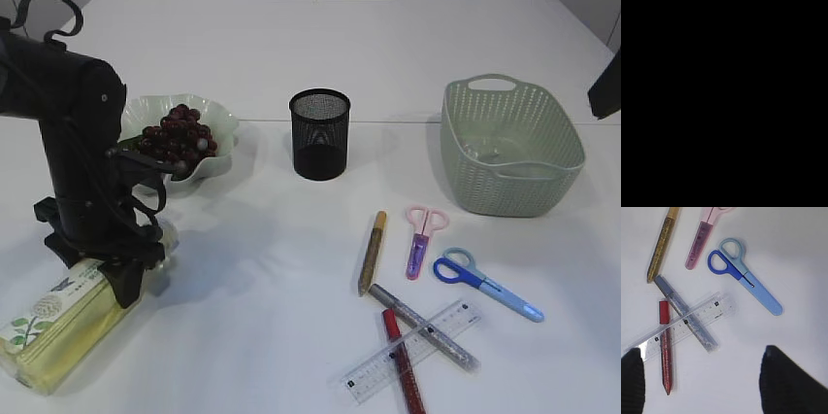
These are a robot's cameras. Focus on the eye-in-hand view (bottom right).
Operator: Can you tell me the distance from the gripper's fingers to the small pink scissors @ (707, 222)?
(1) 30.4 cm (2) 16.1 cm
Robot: (1) 30.4 cm
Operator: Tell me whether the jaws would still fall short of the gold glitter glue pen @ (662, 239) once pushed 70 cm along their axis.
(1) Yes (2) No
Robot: (2) No
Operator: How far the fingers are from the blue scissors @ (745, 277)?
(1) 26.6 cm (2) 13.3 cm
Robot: (1) 26.6 cm
